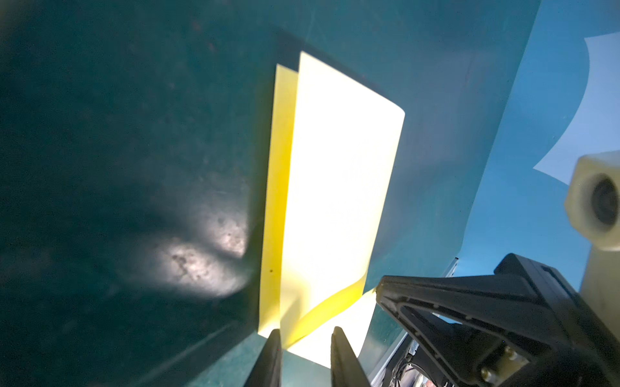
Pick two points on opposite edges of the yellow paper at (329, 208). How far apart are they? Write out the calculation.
Actual span ≈ 14.8 cm
Endpoints: (315, 361), (342, 73)
Apparent span = sqrt((342 - 315)^2 + (361 - 73)^2) = 289 px
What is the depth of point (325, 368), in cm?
14.9
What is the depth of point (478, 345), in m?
0.121
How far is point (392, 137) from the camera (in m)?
0.124
